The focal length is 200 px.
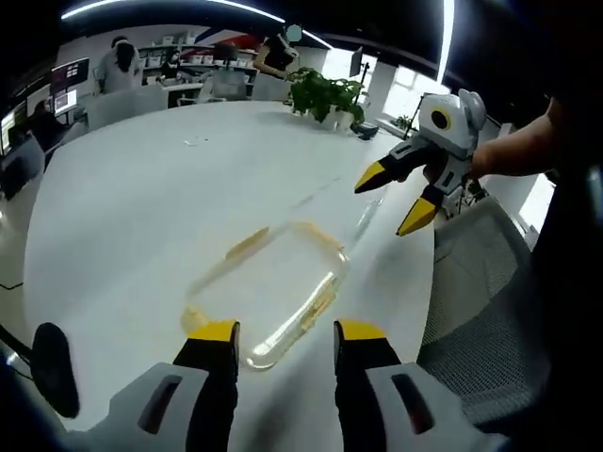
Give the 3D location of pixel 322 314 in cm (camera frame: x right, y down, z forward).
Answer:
(2.9, 8.9, 19.1)

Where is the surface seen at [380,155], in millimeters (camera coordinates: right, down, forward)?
(350, -297, 728)

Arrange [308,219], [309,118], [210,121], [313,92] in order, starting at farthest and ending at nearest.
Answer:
[309,118], [313,92], [210,121], [308,219]

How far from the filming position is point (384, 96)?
428.1cm

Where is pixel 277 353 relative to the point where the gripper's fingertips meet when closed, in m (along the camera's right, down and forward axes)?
(-0.013, 0.061, 0.027)

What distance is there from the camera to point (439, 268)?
1.060 ft

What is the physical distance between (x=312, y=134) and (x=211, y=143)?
1.324ft

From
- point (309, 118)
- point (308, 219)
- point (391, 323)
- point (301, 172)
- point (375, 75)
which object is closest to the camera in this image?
point (391, 323)

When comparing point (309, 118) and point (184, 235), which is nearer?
point (184, 235)

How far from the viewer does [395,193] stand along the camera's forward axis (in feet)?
1.559

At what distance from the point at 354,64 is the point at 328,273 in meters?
2.608

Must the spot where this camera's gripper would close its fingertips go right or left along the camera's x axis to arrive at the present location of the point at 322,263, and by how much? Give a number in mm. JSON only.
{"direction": "right", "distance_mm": 37}

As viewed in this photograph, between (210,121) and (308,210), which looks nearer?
(308,210)

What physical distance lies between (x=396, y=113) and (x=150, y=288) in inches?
238.74

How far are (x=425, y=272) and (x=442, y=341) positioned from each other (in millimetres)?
125

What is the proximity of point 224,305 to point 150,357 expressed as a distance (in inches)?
3.70

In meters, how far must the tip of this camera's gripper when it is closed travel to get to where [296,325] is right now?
0.068

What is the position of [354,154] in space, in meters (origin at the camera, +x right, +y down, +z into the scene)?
(0.204, -0.249, 0.626)

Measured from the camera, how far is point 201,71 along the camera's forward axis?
11.055 ft

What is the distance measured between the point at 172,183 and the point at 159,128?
1.356 ft

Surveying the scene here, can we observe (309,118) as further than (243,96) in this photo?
No

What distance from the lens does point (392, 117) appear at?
4.452 meters

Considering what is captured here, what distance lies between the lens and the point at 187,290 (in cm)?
17.4

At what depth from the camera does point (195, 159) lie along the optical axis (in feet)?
1.208

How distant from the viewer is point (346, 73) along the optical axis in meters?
4.280

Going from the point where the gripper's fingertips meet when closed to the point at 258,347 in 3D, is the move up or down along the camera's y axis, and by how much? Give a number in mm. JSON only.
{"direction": "down", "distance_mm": 55}

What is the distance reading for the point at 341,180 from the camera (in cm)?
43.8
